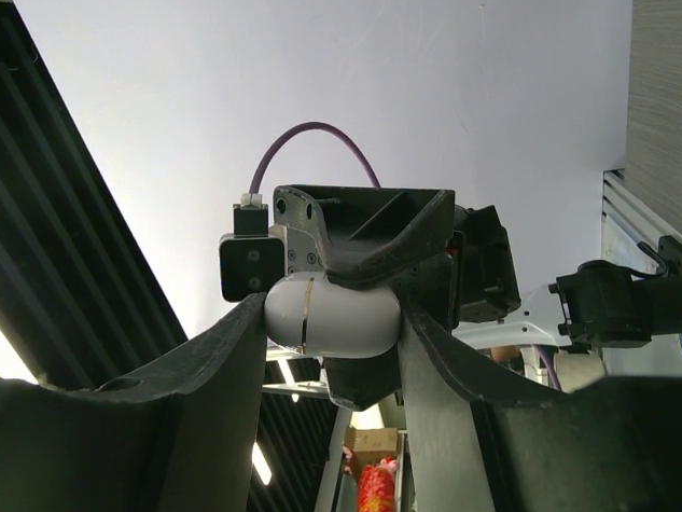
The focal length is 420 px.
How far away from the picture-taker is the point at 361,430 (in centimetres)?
438.1

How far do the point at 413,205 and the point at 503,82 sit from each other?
0.566m

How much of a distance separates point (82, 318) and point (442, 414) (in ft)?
8.149

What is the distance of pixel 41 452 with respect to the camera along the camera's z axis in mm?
38

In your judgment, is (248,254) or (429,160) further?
(429,160)

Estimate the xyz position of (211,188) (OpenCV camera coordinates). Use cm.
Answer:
(-25.3, -13.3, 82.3)

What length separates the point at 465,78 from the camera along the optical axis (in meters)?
0.658

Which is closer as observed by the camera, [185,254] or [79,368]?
[185,254]

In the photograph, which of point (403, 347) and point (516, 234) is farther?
point (516, 234)

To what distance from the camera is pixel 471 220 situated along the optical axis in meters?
0.307

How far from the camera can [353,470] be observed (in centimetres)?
432.4

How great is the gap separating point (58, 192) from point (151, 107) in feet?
5.603

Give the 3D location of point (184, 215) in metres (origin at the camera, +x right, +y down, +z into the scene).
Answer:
(-0.321, -0.084, 0.863)

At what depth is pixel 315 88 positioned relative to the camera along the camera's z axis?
2.303ft

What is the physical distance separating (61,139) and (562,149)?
2332 mm

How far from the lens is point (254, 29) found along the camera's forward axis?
2.207 feet

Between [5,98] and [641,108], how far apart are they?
245.0cm

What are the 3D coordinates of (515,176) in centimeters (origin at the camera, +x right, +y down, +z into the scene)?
(29.9, -13.7, 71.9)

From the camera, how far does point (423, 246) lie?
0.528ft

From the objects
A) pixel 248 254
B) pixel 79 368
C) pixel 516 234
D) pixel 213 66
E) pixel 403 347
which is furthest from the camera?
pixel 79 368

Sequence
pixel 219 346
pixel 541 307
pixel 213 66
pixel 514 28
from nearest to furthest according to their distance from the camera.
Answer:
pixel 219 346 < pixel 541 307 < pixel 514 28 < pixel 213 66

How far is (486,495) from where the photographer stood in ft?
0.210

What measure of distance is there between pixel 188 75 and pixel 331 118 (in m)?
0.259
